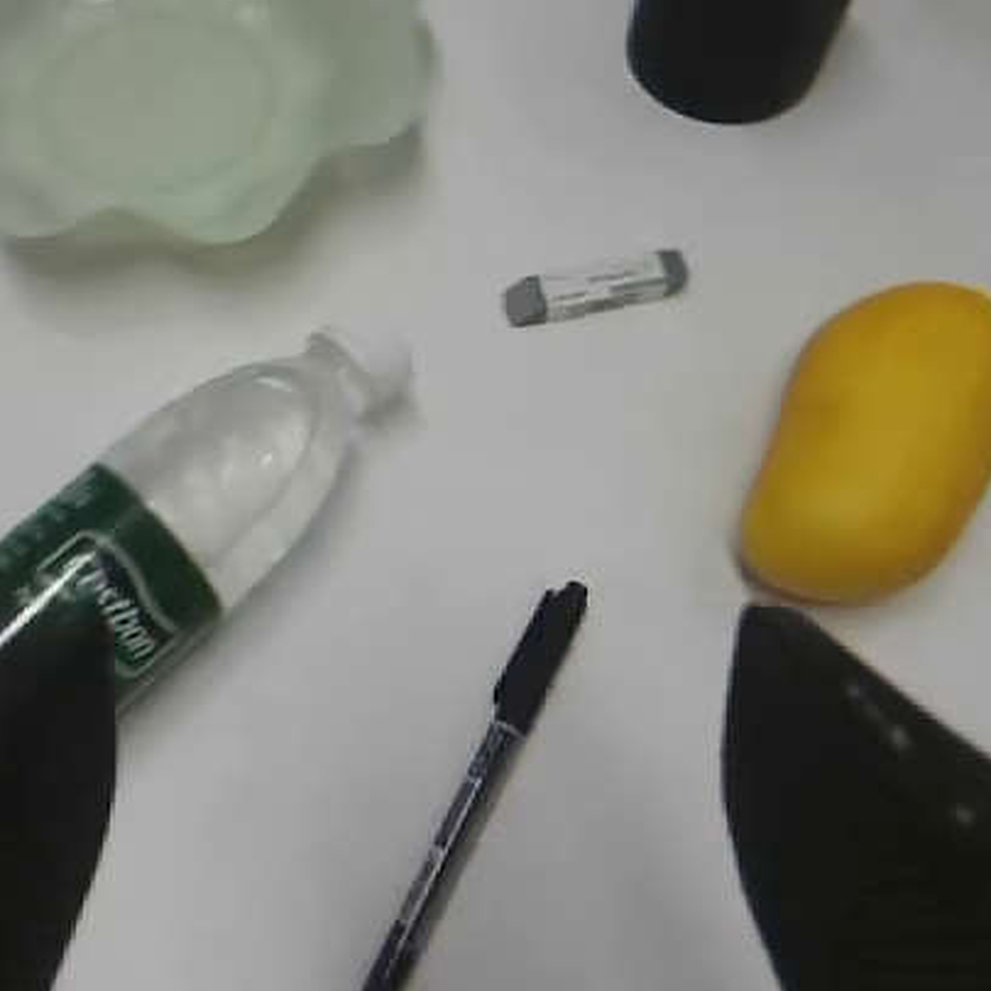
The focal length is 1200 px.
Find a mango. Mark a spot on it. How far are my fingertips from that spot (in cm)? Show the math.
Where the fingertips would meet: pixel (412, 683), depth ≈ 12.0 cm
Mango: pixel (904, 392), depth ≈ 35.4 cm
Forward = object depth - fingertip depth = 35.4 - 12.0 = 23.4 cm
Right of the fingertips ≈ 14.8 cm
Down from the fingertips ≈ -2.4 cm
Total distance = √(forward² + right² + down²) = √(23.4² + 14.8² + (-2.4)²) = 27.8 cm
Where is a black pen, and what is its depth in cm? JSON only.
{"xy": [544, 644], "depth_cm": 36.1}
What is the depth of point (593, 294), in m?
0.420
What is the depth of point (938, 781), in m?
0.085
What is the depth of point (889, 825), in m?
0.085
